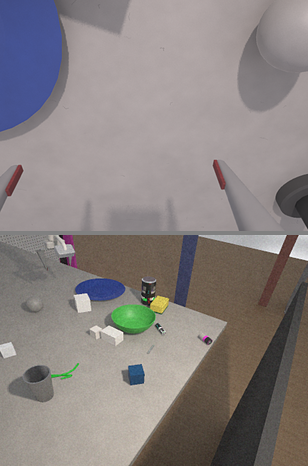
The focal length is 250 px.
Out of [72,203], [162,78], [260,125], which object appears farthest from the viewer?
[72,203]

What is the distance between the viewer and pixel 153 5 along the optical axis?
0.22 m

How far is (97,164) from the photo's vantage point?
1.117ft

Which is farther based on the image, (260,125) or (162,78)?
(260,125)

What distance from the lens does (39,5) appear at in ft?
0.67

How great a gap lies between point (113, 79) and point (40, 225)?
306mm

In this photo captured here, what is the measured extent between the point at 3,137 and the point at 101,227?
0.23m

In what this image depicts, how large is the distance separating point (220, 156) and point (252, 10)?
0.19 m

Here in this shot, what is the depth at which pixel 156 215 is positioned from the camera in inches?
16.58

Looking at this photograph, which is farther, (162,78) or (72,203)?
(72,203)

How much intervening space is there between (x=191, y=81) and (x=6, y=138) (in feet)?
0.76

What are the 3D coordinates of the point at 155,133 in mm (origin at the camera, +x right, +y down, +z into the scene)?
(2, 23, 315)

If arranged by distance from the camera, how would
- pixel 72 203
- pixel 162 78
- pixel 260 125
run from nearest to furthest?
pixel 162 78, pixel 260 125, pixel 72 203

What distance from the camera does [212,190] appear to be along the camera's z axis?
0.39 meters

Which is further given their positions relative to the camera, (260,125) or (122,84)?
(260,125)

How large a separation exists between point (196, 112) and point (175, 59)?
7.4cm

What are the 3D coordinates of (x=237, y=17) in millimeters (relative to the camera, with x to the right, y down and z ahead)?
(77, -91, 236)

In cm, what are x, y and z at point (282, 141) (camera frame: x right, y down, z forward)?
(16.9, 3.3, 33.7)

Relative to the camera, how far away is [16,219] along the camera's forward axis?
1.324 ft

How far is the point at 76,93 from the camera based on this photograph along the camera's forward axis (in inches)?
10.72

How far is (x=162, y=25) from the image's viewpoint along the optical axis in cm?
23.6

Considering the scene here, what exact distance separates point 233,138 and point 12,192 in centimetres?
27.1

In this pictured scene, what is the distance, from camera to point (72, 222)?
41.8 centimetres
